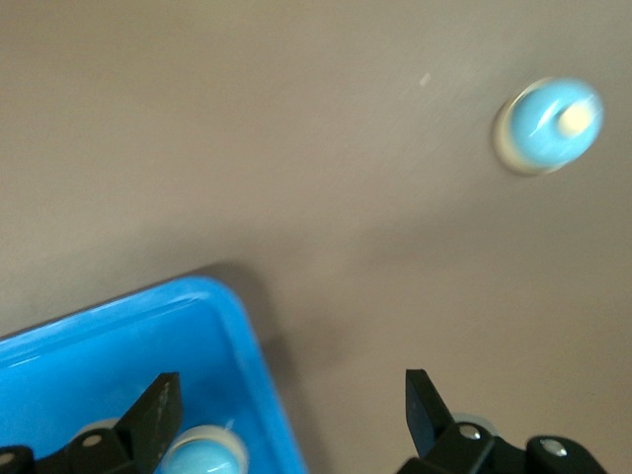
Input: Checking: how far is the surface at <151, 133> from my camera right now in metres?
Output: It's roughly 0.283 meters from the lens.
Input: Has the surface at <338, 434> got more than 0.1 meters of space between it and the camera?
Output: yes
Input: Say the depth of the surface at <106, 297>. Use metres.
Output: I'd say 0.296 meters.
